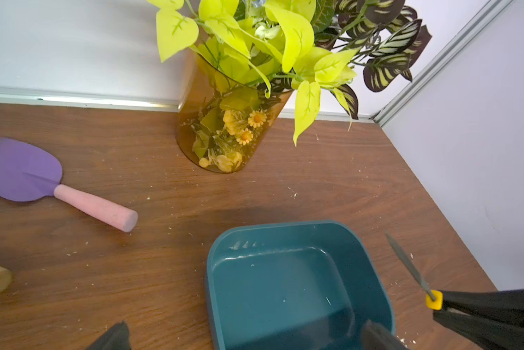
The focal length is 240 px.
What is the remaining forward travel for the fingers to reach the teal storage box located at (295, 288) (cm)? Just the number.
19.1
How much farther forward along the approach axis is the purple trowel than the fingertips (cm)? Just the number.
21.0
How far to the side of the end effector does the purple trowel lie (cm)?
left 27.8
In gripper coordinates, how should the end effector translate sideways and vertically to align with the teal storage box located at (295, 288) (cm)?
right 7.7 and down 18.6
